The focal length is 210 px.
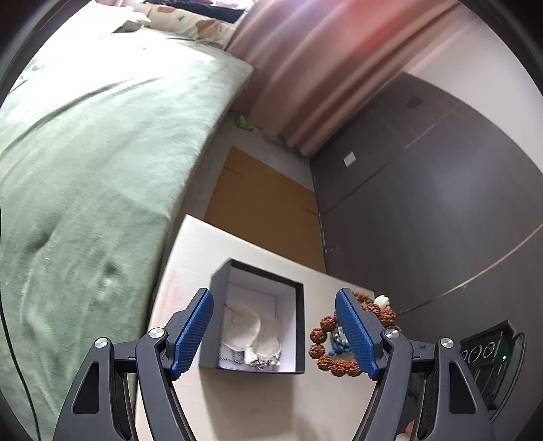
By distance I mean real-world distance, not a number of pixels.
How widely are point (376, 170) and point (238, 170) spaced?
77.4 cm

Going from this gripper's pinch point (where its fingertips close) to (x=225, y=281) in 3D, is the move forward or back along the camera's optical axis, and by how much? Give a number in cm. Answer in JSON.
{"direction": "forward", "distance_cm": 7.1}

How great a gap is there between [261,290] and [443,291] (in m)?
0.673

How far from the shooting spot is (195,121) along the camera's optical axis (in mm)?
409

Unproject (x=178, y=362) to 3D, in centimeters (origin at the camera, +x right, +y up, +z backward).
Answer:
(-3.7, -4.9, -6.4)

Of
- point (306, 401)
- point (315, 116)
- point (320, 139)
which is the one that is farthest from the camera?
point (320, 139)

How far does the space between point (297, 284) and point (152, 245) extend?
188 mm

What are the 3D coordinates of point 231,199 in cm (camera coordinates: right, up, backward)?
(-20.0, 17.6, -97.6)

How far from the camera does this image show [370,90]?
43.20 inches

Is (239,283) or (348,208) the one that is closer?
(239,283)

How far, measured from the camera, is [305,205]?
132.8 cm

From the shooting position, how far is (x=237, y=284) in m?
0.259

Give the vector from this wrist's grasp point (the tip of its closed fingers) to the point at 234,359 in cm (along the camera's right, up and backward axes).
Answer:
(-4.5, -10.8, -8.0)

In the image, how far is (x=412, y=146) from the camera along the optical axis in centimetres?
83.6

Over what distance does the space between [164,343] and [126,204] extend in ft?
0.757

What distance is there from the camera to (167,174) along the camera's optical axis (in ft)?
0.963

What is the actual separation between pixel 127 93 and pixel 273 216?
876 mm

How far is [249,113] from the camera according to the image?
1.335m

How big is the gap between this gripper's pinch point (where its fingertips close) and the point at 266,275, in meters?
0.112

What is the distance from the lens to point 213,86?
0.566m

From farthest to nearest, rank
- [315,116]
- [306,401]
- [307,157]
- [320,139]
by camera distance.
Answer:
1. [307,157]
2. [320,139]
3. [315,116]
4. [306,401]

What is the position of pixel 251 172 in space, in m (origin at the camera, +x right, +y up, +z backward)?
(-0.125, 0.367, -1.173)

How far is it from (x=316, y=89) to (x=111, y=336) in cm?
154.5

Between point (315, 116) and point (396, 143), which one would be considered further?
point (315, 116)

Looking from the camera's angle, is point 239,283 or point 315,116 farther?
point 315,116

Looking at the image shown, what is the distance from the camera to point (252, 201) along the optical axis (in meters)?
1.055

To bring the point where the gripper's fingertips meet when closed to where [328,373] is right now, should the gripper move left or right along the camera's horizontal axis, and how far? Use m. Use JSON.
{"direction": "right", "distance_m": 0.087}
